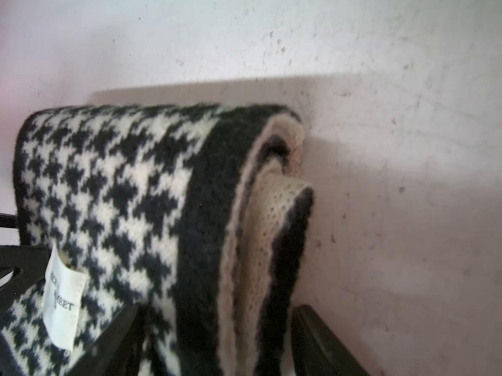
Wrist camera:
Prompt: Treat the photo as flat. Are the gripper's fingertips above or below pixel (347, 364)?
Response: In the photo, the gripper's fingertips are above pixel (347, 364).

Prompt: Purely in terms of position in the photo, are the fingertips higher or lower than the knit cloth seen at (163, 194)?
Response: The fingertips are lower in the photo.

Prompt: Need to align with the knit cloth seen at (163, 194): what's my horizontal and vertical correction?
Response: About 0.9 inches left and 1.8 inches up.

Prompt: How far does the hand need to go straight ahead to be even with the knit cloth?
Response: Roughly 0.5 inches.

